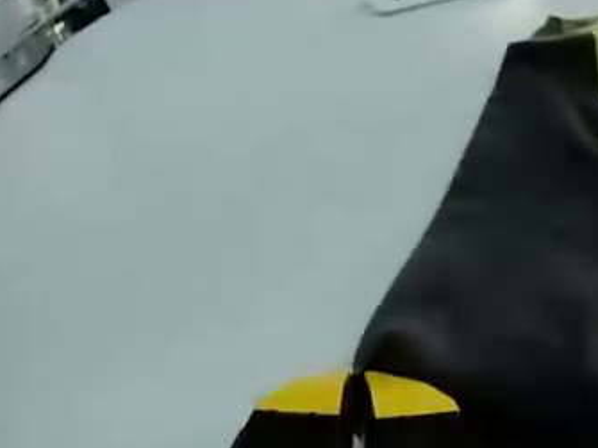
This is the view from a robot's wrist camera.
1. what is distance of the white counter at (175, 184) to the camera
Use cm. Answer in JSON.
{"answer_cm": 24.8}
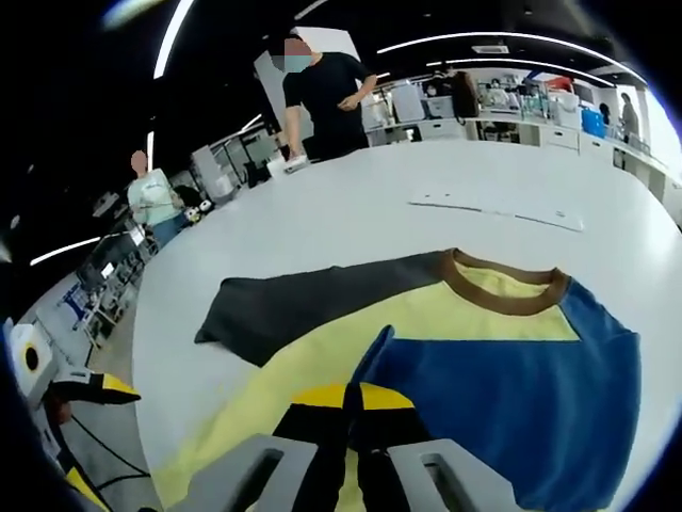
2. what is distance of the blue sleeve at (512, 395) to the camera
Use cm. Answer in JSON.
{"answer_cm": 10.4}
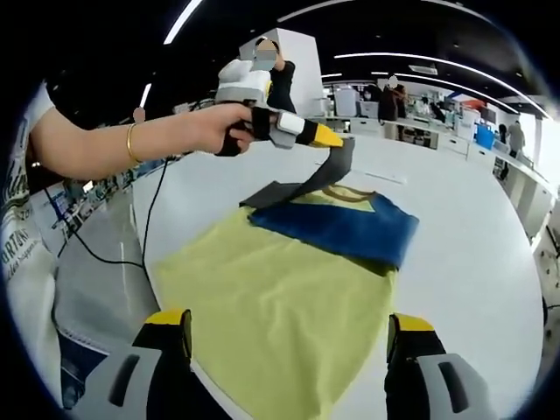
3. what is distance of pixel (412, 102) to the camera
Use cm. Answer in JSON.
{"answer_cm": 347.5}
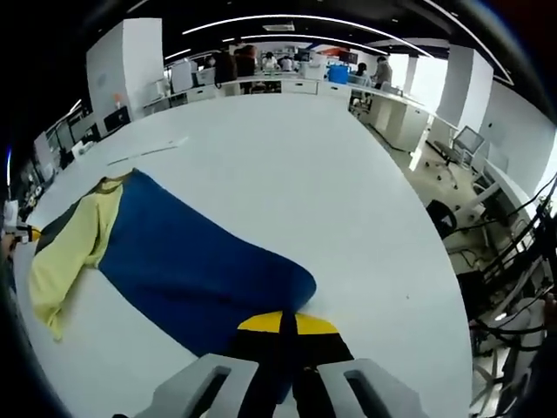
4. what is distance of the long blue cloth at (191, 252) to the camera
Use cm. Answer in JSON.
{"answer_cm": 15.3}
